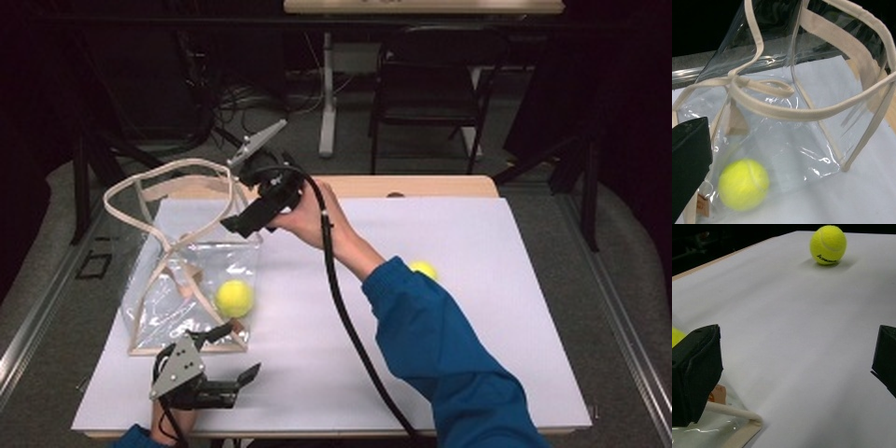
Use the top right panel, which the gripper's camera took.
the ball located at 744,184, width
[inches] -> It measures about 2.7 inches.
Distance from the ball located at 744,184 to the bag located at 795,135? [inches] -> Close to 5.4 inches.
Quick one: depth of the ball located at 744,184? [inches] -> Close to 9.8 inches.
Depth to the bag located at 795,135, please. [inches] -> Close to 14.2 inches.
